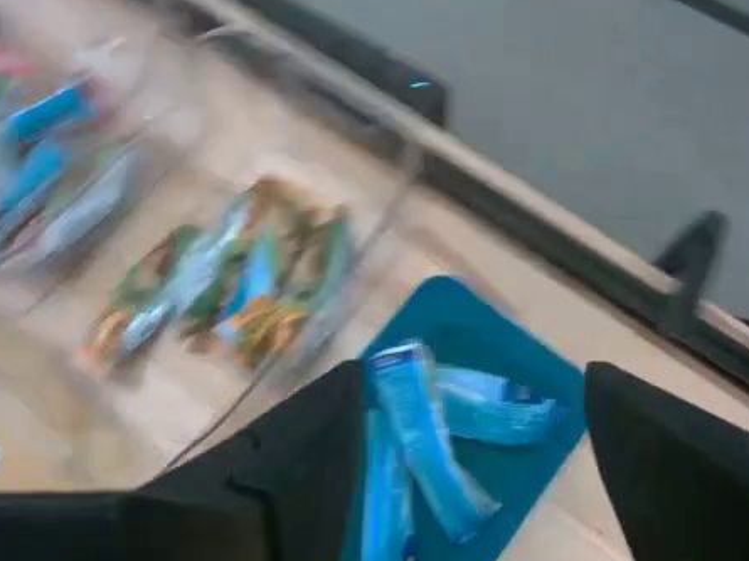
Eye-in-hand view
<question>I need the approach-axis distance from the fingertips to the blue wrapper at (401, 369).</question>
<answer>19.7 centimetres</answer>
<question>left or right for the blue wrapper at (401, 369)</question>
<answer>left</answer>
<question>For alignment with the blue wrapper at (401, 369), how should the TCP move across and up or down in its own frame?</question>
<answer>2.5 centimetres left / 10.6 centimetres down</answer>
